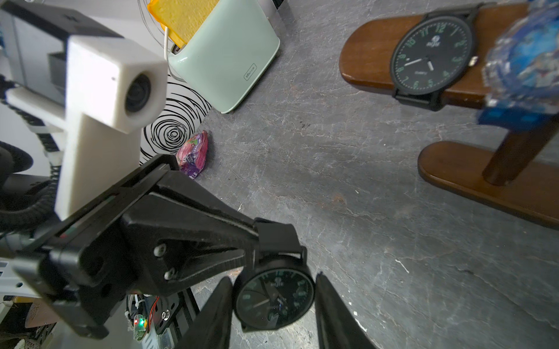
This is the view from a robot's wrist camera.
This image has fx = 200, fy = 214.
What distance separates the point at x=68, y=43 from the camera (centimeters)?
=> approximately 6.9cm
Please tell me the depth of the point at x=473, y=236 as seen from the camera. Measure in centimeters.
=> approximately 18.7cm
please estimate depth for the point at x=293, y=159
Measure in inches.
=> approximately 13.5in
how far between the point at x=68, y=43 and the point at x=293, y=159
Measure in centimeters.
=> approximately 29.4cm
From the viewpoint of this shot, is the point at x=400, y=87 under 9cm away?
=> no
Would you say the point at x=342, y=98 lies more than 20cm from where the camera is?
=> yes
